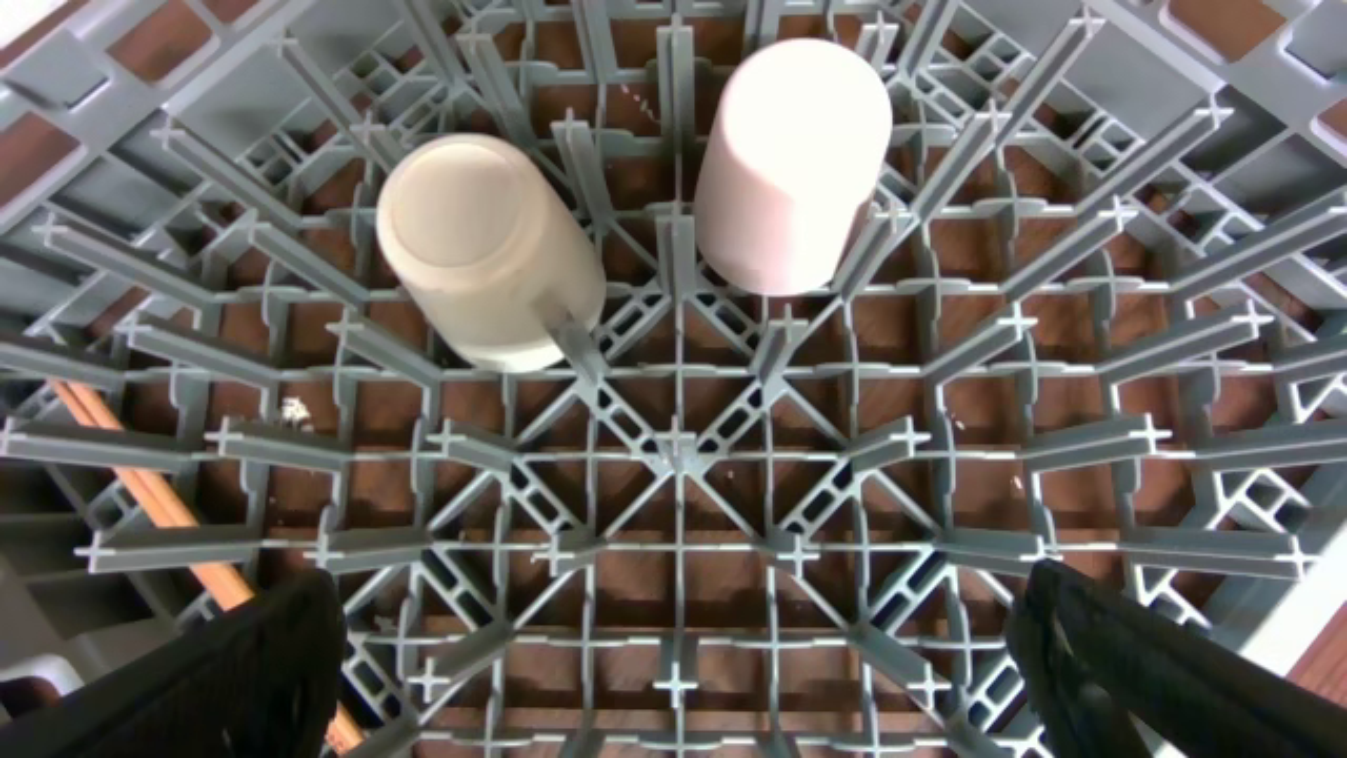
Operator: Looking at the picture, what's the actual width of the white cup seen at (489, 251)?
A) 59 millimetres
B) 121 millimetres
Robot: A
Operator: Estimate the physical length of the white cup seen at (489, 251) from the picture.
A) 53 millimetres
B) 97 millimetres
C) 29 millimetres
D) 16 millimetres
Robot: B
